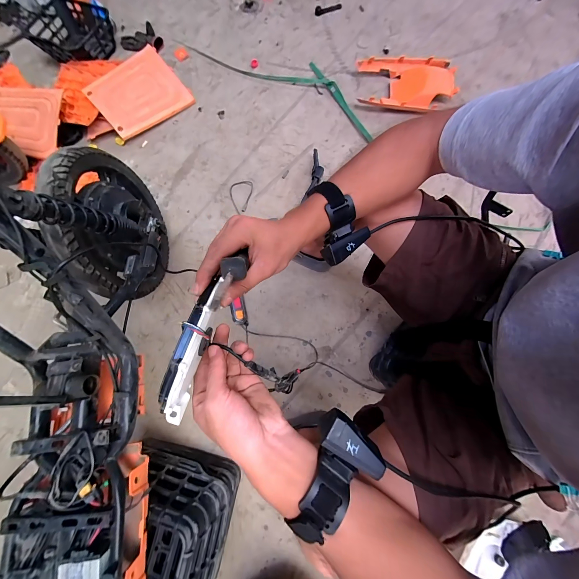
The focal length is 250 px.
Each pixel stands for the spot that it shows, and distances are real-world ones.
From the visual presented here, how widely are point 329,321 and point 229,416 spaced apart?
0.567 meters

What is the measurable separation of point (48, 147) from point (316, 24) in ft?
4.116

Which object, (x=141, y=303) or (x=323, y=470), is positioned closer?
(x=323, y=470)

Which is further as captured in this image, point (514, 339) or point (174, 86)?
point (174, 86)

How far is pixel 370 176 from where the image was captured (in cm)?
30.4

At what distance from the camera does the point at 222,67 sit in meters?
1.063

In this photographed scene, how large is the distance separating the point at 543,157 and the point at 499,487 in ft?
1.188

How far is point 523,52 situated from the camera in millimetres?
1018

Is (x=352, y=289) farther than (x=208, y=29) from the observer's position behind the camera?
No

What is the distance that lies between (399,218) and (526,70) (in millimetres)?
1299

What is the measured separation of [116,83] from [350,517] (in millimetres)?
1424

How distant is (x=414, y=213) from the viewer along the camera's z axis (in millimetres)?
363

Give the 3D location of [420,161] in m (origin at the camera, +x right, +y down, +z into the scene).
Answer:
(0.160, -0.156, 0.299)

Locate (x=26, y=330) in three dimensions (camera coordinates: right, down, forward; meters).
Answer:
(-0.866, 0.135, 0.807)

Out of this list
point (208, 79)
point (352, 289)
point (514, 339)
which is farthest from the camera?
point (208, 79)

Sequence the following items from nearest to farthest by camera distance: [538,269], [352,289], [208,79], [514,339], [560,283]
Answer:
1. [560,283]
2. [514,339]
3. [538,269]
4. [352,289]
5. [208,79]

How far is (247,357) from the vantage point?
257 mm

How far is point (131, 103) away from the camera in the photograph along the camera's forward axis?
0.964m

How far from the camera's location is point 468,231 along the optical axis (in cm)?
37.0

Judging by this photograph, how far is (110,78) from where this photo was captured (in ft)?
3.070

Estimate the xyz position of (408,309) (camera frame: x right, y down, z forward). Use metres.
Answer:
(0.233, 0.040, 0.481)

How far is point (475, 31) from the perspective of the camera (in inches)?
42.49

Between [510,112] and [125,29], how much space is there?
5.627ft
